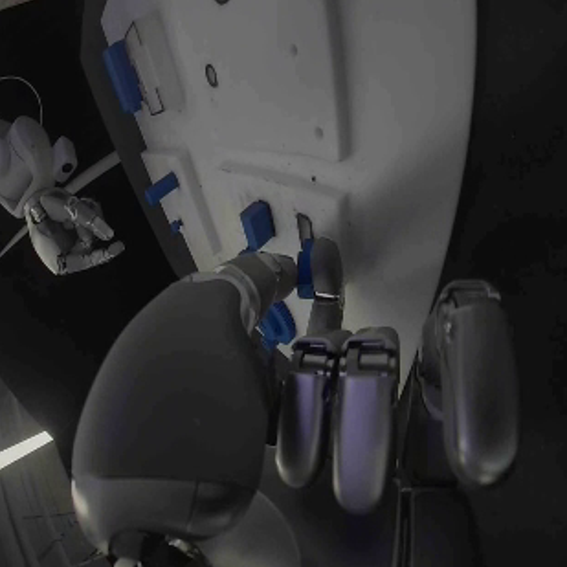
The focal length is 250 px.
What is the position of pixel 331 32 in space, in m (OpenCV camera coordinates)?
(0.019, -0.077, 0.077)

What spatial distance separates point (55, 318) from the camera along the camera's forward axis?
97.7cm

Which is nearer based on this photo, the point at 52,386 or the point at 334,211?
the point at 334,211

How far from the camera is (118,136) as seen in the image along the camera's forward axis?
454mm

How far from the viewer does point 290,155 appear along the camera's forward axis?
0.137 meters

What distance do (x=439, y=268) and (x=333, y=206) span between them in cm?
5.7

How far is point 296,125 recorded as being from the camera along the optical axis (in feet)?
0.368

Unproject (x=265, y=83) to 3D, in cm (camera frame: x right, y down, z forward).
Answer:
(-0.8, -8.0, 11.0)

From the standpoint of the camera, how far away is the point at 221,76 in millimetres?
128

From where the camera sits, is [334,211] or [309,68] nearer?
[309,68]

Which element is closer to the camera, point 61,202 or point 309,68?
point 309,68

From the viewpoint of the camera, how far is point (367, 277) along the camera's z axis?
143mm

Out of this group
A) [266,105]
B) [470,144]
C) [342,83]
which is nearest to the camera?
[470,144]

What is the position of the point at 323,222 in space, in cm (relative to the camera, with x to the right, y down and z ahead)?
(2.2, -2.7, 13.5)

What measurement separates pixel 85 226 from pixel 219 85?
11.51 inches

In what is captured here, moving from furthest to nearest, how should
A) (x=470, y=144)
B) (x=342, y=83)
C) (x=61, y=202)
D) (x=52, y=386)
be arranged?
(x=52, y=386) → (x=61, y=202) → (x=342, y=83) → (x=470, y=144)

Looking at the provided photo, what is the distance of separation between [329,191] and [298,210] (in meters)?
0.025

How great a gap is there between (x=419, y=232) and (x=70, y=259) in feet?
1.378

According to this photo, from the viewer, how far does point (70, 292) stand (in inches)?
40.29

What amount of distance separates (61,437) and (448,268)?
6.026 feet

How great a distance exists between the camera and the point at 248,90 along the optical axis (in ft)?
0.395

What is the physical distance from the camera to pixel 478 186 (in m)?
0.074

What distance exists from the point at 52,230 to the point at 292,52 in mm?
380
